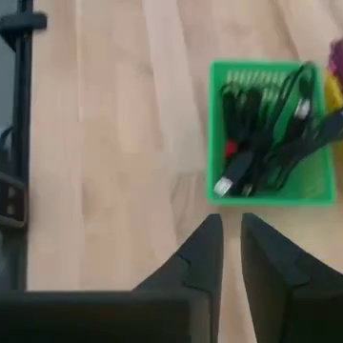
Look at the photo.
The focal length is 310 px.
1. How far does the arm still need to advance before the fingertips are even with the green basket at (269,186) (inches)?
Measured along the approach axis, the fingertips are short of the green basket at (269,186) by 6.6 inches.
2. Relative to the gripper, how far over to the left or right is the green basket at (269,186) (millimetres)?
The lateral shift required before the jaws line up with the green basket at (269,186) is 49 millimetres to the right.
